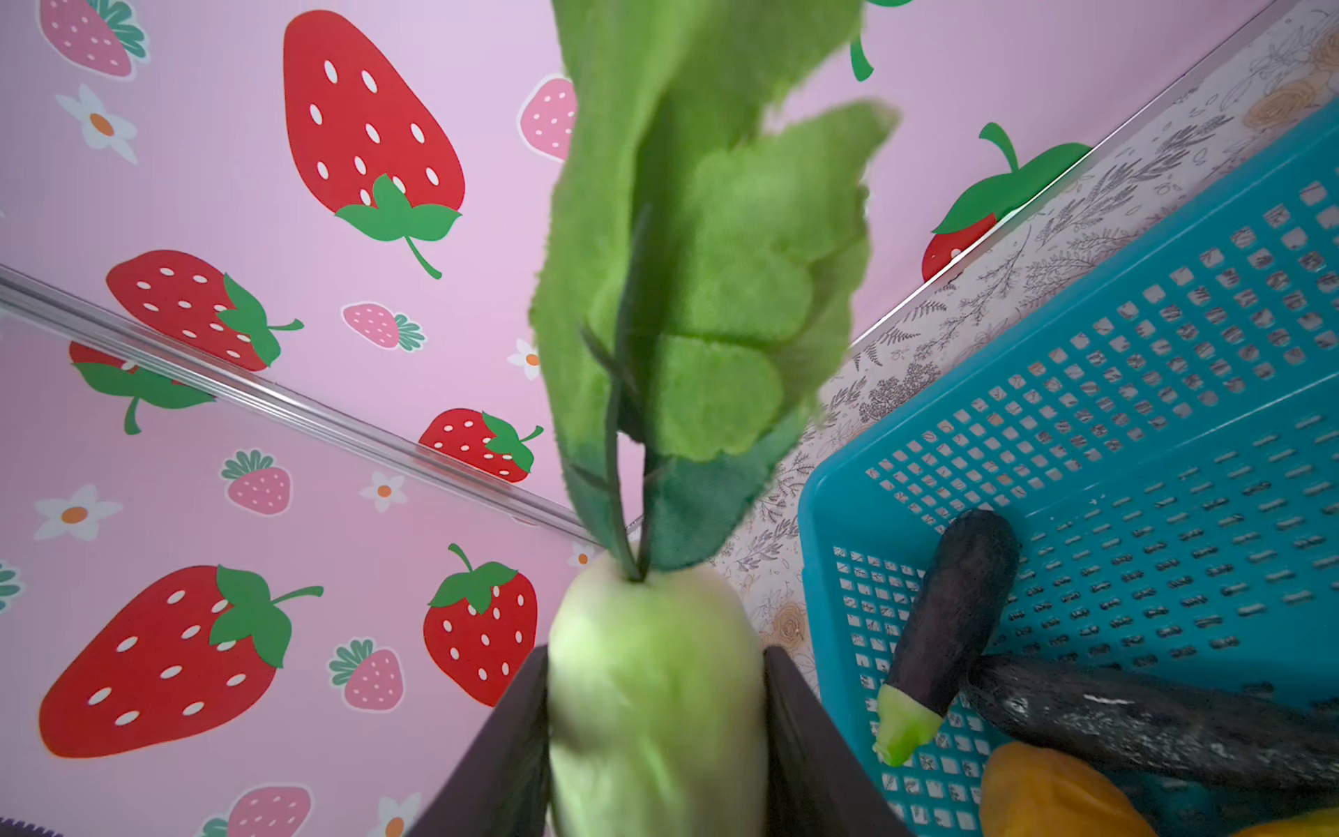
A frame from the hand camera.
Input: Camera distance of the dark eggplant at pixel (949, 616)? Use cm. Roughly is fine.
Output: 26 cm.
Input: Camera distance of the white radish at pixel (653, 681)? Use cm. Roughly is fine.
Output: 7 cm.
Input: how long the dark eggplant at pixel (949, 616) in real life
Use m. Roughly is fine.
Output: 0.15 m.
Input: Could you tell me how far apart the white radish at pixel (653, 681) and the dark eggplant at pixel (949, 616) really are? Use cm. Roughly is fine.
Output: 26 cm.
